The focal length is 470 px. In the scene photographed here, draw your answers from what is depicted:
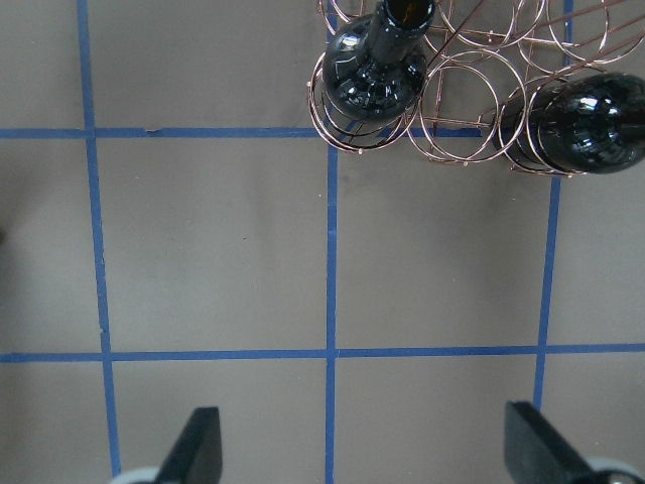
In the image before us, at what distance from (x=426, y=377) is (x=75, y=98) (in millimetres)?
474

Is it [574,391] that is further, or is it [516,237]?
[574,391]

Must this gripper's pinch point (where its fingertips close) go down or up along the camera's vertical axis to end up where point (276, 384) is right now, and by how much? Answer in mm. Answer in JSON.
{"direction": "down", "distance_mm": 103}

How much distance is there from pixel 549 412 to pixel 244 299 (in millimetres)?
375

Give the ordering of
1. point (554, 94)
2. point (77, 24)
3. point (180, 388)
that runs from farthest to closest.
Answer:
point (180, 388) → point (77, 24) → point (554, 94)

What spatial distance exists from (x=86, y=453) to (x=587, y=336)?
584 mm

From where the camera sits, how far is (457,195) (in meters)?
0.493

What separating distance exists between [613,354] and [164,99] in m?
0.564

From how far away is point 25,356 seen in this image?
50.5cm

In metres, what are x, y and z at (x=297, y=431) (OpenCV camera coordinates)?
(-0.035, 0.219, 0.532)

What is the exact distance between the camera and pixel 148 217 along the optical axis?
19.09 inches

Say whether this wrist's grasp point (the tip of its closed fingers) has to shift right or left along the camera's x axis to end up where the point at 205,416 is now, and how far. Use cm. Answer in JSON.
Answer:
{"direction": "left", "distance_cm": 4.7}

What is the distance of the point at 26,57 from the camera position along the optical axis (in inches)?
17.88

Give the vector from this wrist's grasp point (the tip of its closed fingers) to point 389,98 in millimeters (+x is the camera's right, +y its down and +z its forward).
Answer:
(29, -152, 146)

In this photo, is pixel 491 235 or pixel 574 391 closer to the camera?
pixel 491 235

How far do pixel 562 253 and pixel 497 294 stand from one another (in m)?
0.084

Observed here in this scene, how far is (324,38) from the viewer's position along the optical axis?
462 mm

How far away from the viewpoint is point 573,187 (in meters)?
0.496

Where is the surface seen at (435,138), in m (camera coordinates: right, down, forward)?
(0.112, -0.104, 0.484)

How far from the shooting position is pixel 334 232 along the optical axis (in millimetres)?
495

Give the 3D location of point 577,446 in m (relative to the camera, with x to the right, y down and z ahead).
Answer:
(0.296, 0.245, 0.549)

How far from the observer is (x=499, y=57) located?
39.5cm

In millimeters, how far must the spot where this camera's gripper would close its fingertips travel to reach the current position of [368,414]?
399

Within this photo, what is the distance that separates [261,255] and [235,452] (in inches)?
9.16

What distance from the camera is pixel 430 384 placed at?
0.528 m

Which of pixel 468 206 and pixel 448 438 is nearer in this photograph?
pixel 468 206

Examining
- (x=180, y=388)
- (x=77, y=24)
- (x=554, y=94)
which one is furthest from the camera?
(x=180, y=388)
